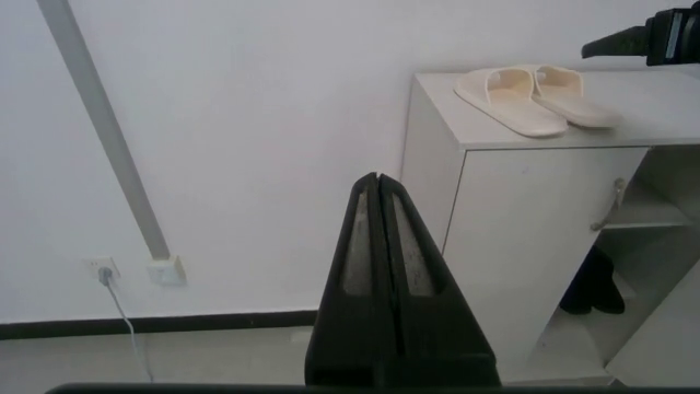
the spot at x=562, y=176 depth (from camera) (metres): 0.394
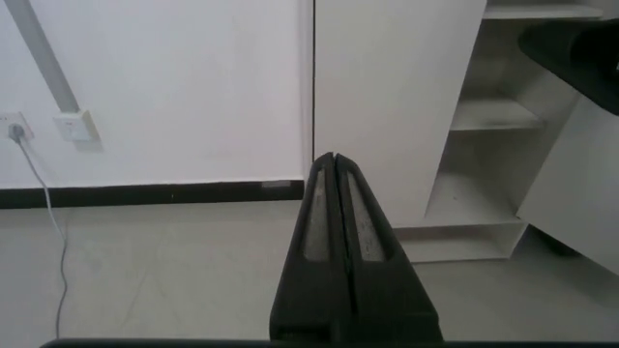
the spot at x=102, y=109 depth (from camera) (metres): 0.637
